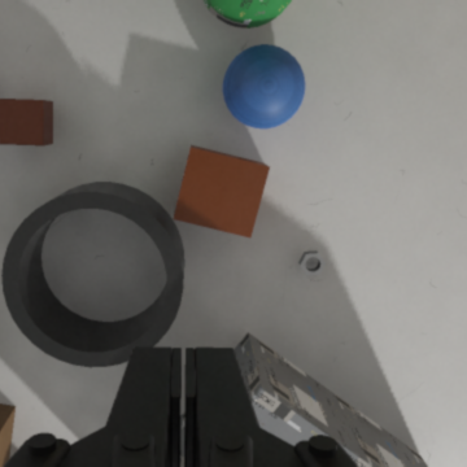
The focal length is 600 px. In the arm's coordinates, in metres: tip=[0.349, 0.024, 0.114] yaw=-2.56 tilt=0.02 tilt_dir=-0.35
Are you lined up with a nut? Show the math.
Nut: at (314, 270)
Spot straight below the gripper: (189, 231)
Error right in the image ≈ 0.074 m
Error up in the image ≈ -0.021 m
Image right, in the arm's axes = (cos(yaw), sin(yaw)) = (cos(-2.56), sin(-2.56)) = (-0.836, -0.549)
Image up, in the arm's axes = (-sin(yaw), cos(yaw)) = (0.549, -0.836)
Move = error right * image right + error up * image up = 0.074 * (-0.836, -0.549) + (-0.021) * (0.549, -0.836) = (-0.073, -0.023) m
New position = tip + move = (0.349, 0.024) + (-0.073, -0.023) = (0.276, 0.001) m
Distance to move = sqrt((-0.073)^2 + (-0.023)^2) = 0.077 m
Lined up (within 0.02 m)? 0.077 >= 0.02, so no
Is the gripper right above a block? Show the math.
Block: at (221, 191)
Spot straight below the gripper: (189, 231)
Error right in the image ≈ 0.018 m
Error up in the image ≈ 0.027 m
Image right, in the arm's axes = (cos(yaw), sin(yaw)) = (cos(-2.56), sin(-2.56)) = (-0.836, -0.549)
Image up, in the arm's axes = (-sin(yaw), cos(yaw)) = (0.549, -0.836)
Move = error right * image right + error up * image up = 0.018 * (-0.836, -0.549) + 0.027 * (0.549, -0.836) = (0.000, -0.032) m
New position = tip + move = (0.349, 0.024) + (0.000, -0.032) = (0.349, -0.008) m
Distance to move = sqrt(0.000^2 + (-0.032)^2) = 0.032 m
Lined up (within 0.02 m)? 0.032 >= 0.02, so no
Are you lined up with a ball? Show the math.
Ball: at (263, 86)
Spot straight below the gripper: (189, 231)
Error right in the image ≈ 0.036 m
Error up in the image ≈ 0.080 m
Image right, in the arm's axes = (cos(yaw), sin(yaw)) = (cos(-2.56), sin(-2.56)) = (-0.836, -0.549)
Image up, in the arm's axes = (-sin(yaw), cos(yaw)) = (0.549, -0.836)
Move = error right * image right + error up * image up = 0.036 * (-0.836, -0.549) + 0.080 * (0.549, -0.836) = (0.014, -0.087) m
New position = tip + move = (0.349, 0.024) + (0.014, -0.087) = (0.363, -0.063) m
Distance to move = sqrt(0.014^2 + (-0.087)^2) = 0.088 m
Lined up (within 0.02 m)? 0.088 >= 0.02, so no
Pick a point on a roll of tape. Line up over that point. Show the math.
Roll of tape: at (62, 322)
Spot straight below the gripper: (189, 231)
Error right in the image ≈ -0.069 m
Error up in the image ≈ -0.049 m
Image right, in the arm's axes = (cos(yaw), sin(yaw)) = (cos(-2.56), sin(-2.56)) = (-0.836, -0.549)
Image up, in the arm's axes = (-sin(yaw), cos(yaw)) = (0.549, -0.836)
Move = error right * image right + error up * image up = -0.069 * (-0.836, -0.549) + (-0.049) * (0.549, -0.836) = (0.031, 0.079) m
New position = tip + move = (0.349, 0.024) + (0.031, 0.079) = (0.380, 0.103) m
Distance to move = sqrt(0.031^2 + 0.079^2) = 0.085 m
Lined up already (within 0.02 m)? 0.085 >= 0.02, so no
